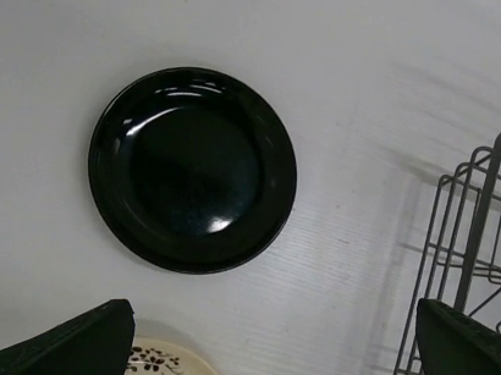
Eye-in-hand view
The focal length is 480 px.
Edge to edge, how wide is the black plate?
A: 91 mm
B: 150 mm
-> B
